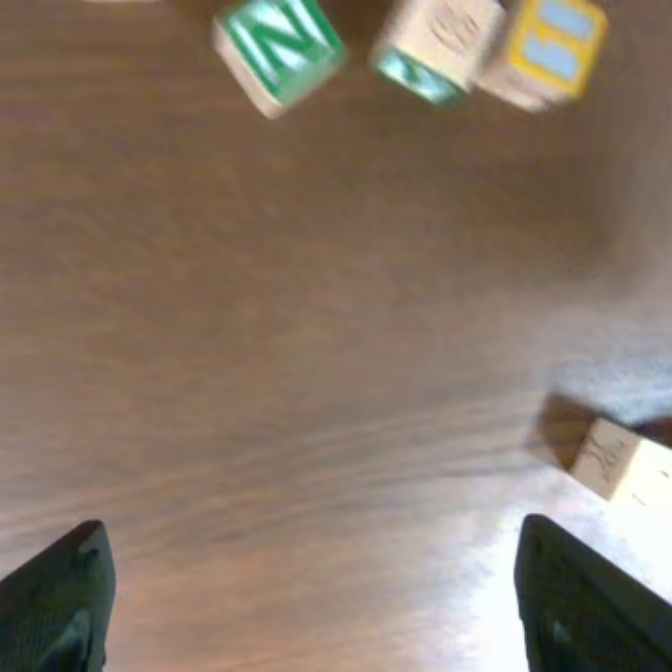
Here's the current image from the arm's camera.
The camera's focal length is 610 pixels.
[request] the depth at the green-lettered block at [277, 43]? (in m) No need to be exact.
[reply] 0.19
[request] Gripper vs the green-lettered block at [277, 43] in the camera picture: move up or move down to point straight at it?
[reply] up
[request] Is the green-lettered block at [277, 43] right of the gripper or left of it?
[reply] left
